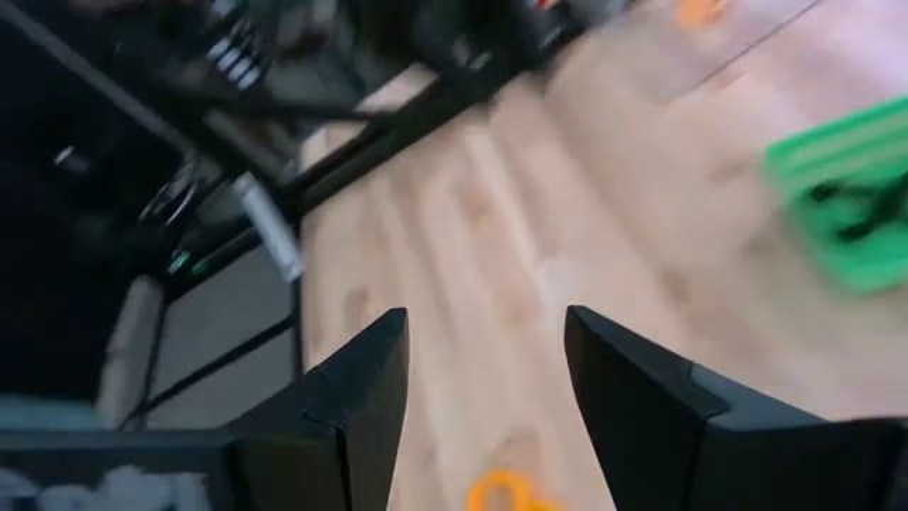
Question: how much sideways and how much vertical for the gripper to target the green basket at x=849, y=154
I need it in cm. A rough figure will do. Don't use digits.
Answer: Right: twenty-seven centimetres and up: one centimetre.

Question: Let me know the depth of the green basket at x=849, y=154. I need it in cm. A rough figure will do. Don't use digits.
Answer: Thirty-three centimetres.

